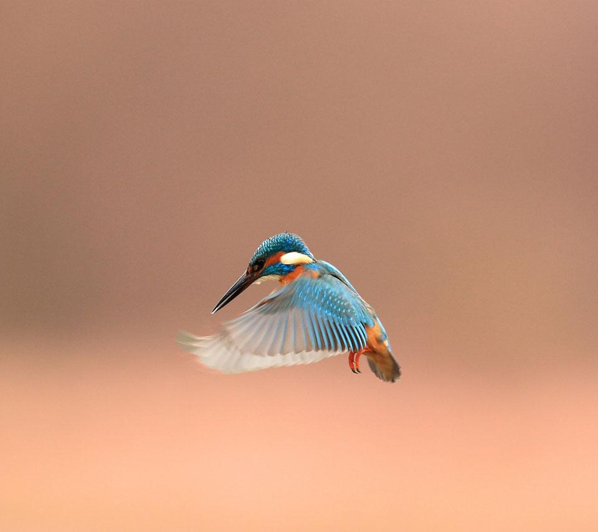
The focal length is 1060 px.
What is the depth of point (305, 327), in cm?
63.8
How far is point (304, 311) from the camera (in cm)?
64.7
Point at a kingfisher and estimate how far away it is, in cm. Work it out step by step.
Pixel: (294, 318)
Endpoints: (180, 331), (380, 322)
Size in pixels = sqrt((380 - 180)^2 + (331 - 322)^2) = 200 px
Real size ≈ 12.3 cm
Depth = focal length * real size / size in pixels = 1060 * 12.3 / 200 = 65.2 cm
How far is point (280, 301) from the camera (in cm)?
65.9
